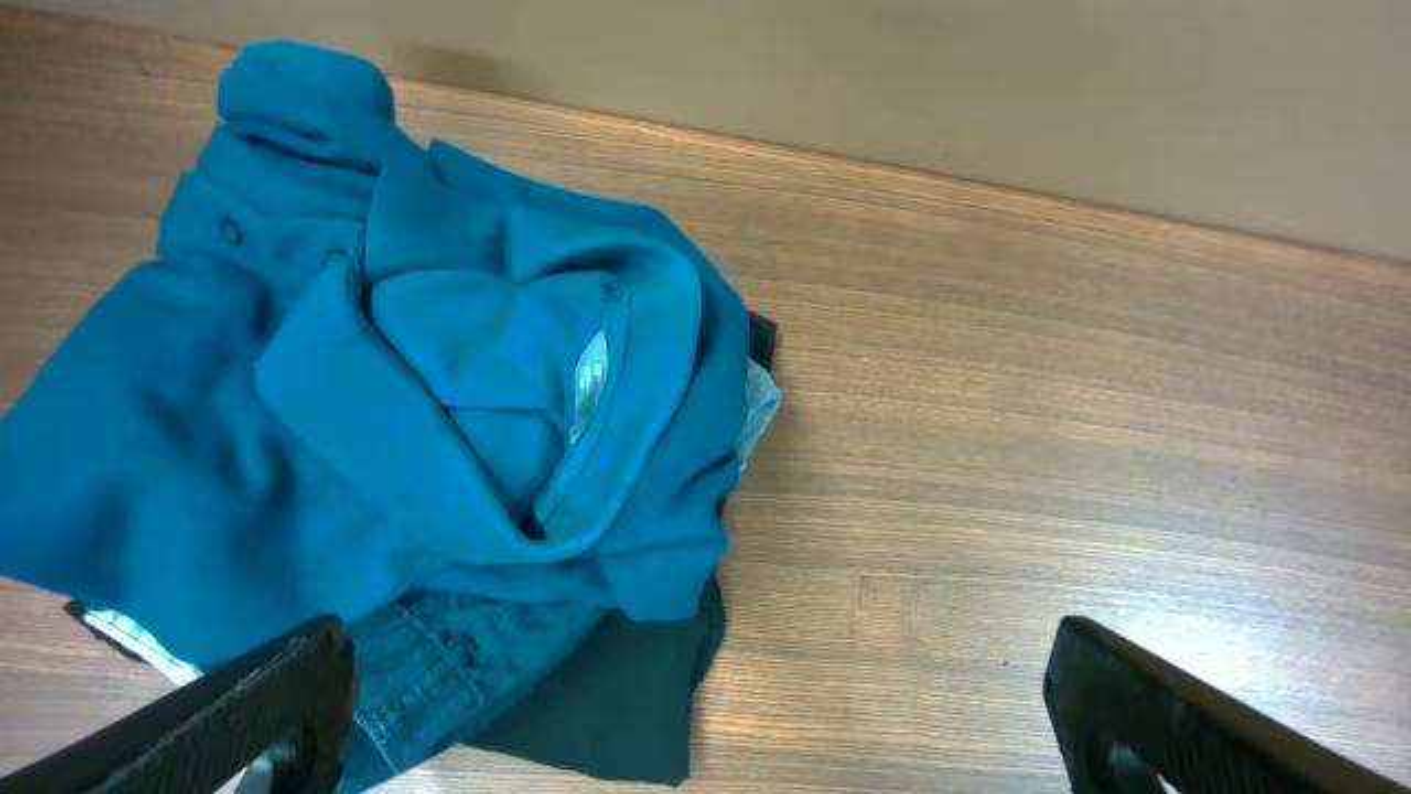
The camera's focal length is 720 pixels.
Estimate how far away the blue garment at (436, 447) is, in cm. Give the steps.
Physical size ≈ 26.5 cm
Opposite edges: (119, 285), (702, 583)
Size in the image = √((702 − 119)² + (583 − 285)²) = 655 px
Depth = focal length × physical size / size in the image = 720 × 26.5 / 655 = 29.1 cm
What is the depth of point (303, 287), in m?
0.294
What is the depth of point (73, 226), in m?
0.420
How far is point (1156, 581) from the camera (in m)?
0.456
